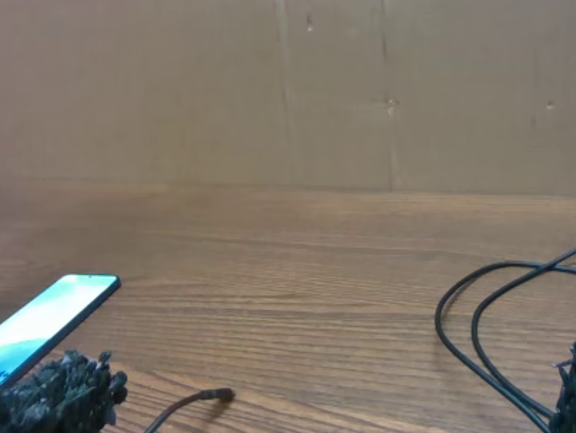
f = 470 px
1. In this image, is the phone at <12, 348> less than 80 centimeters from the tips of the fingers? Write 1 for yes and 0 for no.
1
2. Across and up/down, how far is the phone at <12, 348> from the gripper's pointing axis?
left 28.8 centimeters / down 21.2 centimeters
